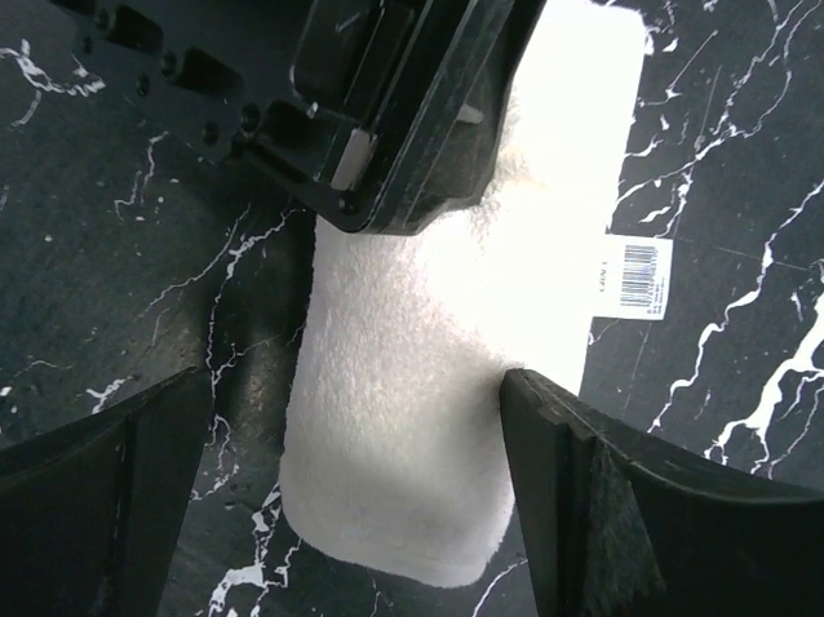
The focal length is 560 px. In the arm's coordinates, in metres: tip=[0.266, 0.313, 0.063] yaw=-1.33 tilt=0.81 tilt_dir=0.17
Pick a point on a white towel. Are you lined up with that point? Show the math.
White towel: pixel (455, 303)
Going straight down, the gripper lands at: (353, 377)
Error right in the picture: about 0.028 m
Error up in the picture: about 0.020 m
Picture right, in the arm's axes = (cos(yaw), sin(yaw)) = (cos(-1.33), sin(-1.33)) = (0.238, -0.971)
Picture up, in the arm's axes = (-sin(yaw), cos(yaw)) = (0.971, 0.238)
Move = error right * picture right + error up * picture up = 0.028 * (0.238, -0.971) + 0.020 * (0.971, 0.238) = (0.026, -0.022) m
Target = tip + move = (0.266, 0.313) + (0.026, -0.022) = (0.292, 0.291) m
Length of the move = sqrt(0.026^2 + (-0.022)^2) = 0.034 m
Lined up (within 0.02 m)? 0.034 >= 0.02, so no
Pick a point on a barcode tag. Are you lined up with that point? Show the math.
Barcode tag: pixel (633, 278)
Going straight down, the gripper lands at: (353, 377)
Error right in the picture: about 0.104 m
Error up in the picture: about 0.027 m
Picture right, in the arm's axes = (cos(yaw), sin(yaw)) = (cos(-1.33), sin(-1.33)) = (0.238, -0.971)
Picture up, in the arm's axes = (-sin(yaw), cos(yaw)) = (0.971, 0.238)
Move = error right * picture right + error up * picture up = 0.104 * (0.238, -0.971) + 0.027 * (0.971, 0.238) = (0.051, -0.095) m
Target = tip + move = (0.266, 0.313) + (0.051, -0.095) = (0.317, 0.218) m
Length of the move = sqrt(0.051^2 + (-0.095)^2) = 0.108 m
Lined up (within 0.02 m)? 0.108 >= 0.02, so no
